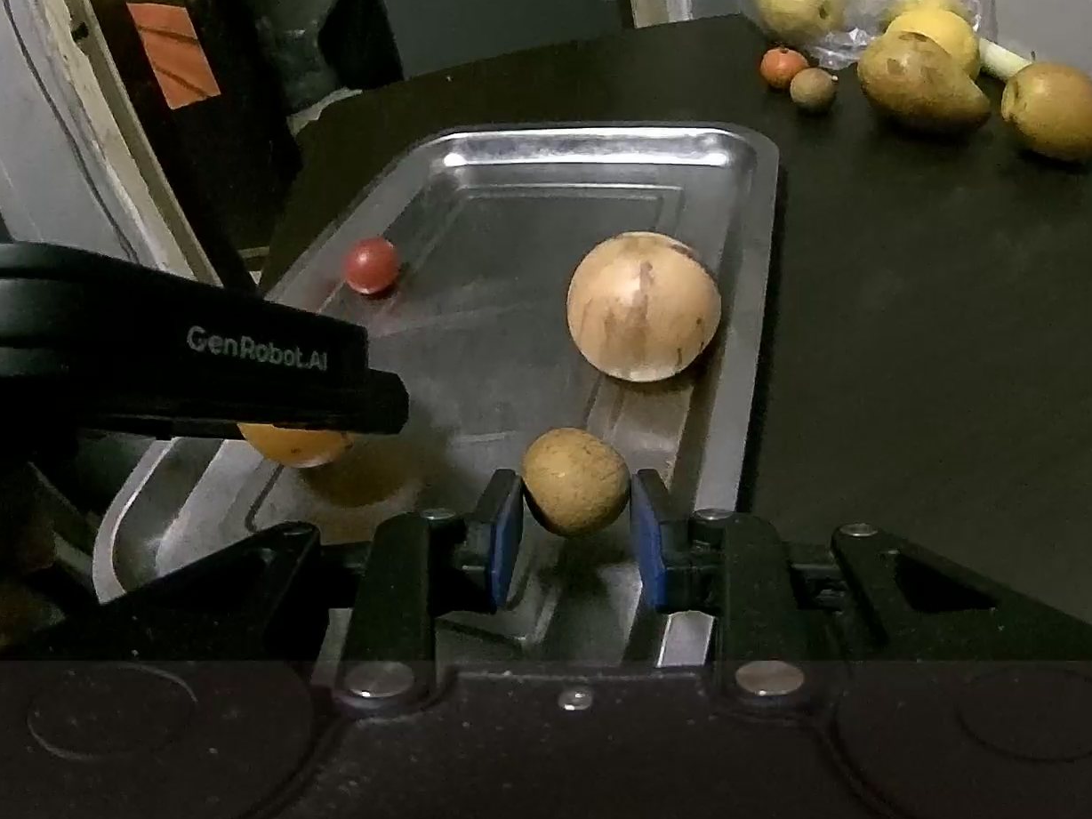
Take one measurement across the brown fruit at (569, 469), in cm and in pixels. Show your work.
True size: about 2.5 cm
Edges: (550, 431), (600, 530)
Apparent size = sqrt((600 - 550)^2 + (530 - 431)^2) = 111 px
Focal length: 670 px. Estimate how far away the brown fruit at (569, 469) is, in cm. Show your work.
Distance = focal length * true size / apparent size = 670 * 2.5 / 111 = 15.1 cm
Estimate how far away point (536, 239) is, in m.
0.298
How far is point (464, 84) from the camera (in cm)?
46.3
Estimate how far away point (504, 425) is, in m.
0.223
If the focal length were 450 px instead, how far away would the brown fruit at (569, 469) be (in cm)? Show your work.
Distance = focal length * true size / apparent size = 450 * 2.5 / 111 = 10.1 cm
